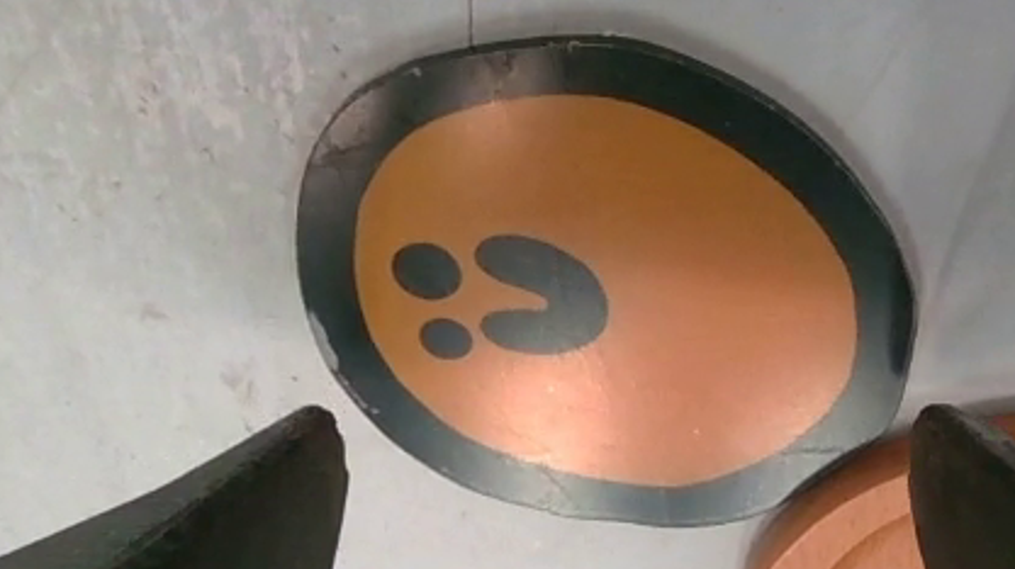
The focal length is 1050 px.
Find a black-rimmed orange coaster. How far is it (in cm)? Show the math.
Pixel: (607, 285)
Edges: (300, 280), (909, 280)
Apparent size = 909 - 300 = 609 px
Real size ≈ 8.7 cm
Depth = focal length * real size / apparent size = 1050 * 8.7 / 609 = 15.0 cm
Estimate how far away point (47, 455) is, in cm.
17.8
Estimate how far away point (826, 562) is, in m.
0.173
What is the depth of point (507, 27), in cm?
12.8
